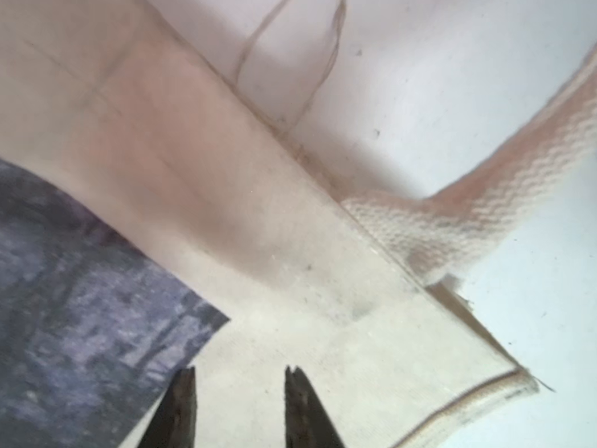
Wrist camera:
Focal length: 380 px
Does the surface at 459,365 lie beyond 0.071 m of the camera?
yes
